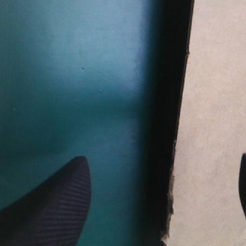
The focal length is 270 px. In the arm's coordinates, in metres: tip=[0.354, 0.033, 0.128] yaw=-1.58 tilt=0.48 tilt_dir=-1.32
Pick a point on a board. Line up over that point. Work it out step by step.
Board: at (236, 95)
Going straight down, the gripper lands at: (130, 140)
Gap right in the picture: about 0.072 m
Gap up in the picture: about 0.021 m
Picture right, in the arm's axes = (cos(yaw), sin(yaw)) = (cos(-1.58), sin(-1.58)) = (-0.009, -1.000)
Picture up, in the arm's axes = (-sin(yaw), cos(yaw)) = (1.000, -0.009)
Move = gap right * picture right + gap up * picture up = 0.072 * (-0.009, -1.000) + 0.021 * (1.000, -0.009) = (0.020, -0.072) m
Target = tip + move = (0.354, 0.033) + (0.020, -0.072) = (0.374, -0.039) m
Length of the move = sqrt(0.020^2 + (-0.072)^2) = 0.075 m
Lined up already (within 0.02 m)? 0.075 >= 0.02, so no
